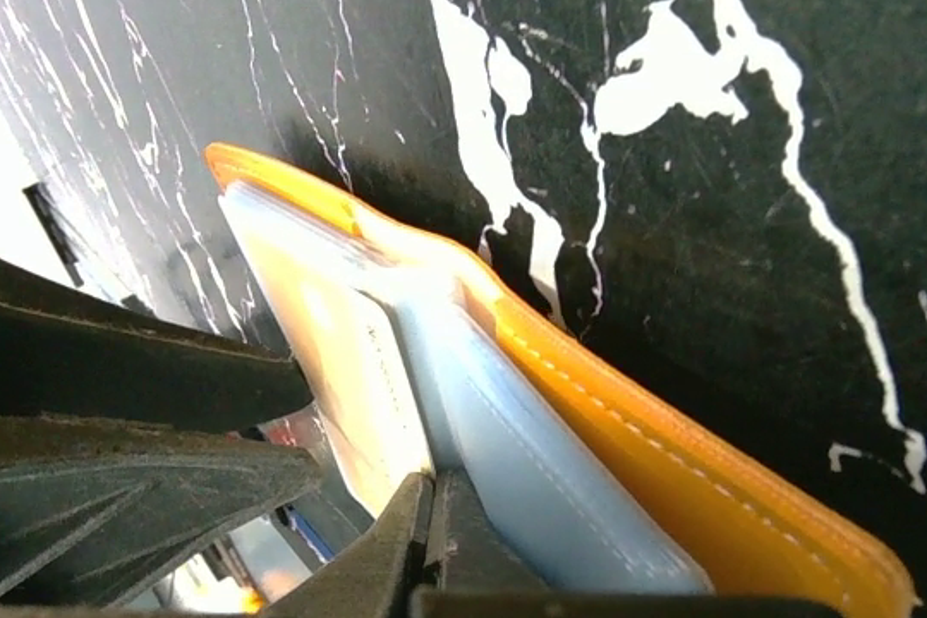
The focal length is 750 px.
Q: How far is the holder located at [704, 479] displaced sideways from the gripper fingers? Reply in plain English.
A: Measured sideways from the fingers, the position of the holder located at [704, 479] is 1.4 inches to the right.
